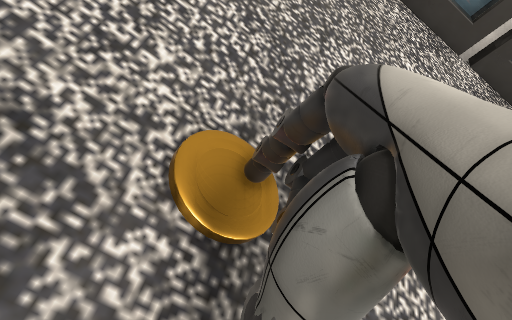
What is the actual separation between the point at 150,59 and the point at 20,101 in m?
0.084

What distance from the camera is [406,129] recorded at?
0.273ft

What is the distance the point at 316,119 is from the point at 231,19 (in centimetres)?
19.5

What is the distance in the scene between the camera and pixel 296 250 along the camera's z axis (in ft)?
0.300

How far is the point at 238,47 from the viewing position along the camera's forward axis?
0.302 metres

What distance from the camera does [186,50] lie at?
0.868 feet

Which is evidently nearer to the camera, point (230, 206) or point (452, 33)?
point (230, 206)

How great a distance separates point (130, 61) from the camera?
23.0 cm

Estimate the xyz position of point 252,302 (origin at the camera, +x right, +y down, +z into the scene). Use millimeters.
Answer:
(-1, 41, 111)

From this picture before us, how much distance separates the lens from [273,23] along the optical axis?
1.156 feet

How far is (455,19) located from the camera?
63.0 cm

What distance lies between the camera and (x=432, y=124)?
0.079m

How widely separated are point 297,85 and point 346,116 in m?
0.221

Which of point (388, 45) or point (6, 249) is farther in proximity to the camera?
point (388, 45)

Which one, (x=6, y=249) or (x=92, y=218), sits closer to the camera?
(x=6, y=249)

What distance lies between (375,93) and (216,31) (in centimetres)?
21.9

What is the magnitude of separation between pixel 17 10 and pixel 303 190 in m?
0.194

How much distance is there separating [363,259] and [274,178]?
0.521 ft

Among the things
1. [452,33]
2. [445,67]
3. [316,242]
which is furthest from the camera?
[452,33]

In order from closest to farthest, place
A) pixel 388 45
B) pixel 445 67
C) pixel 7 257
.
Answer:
pixel 7 257, pixel 388 45, pixel 445 67

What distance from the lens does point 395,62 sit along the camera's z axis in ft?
1.581

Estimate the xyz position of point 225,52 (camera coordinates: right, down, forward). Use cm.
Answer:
(-2.3, -8.1, 28.9)

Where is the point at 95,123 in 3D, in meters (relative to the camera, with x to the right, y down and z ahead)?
(-0.082, -0.019, 0.196)
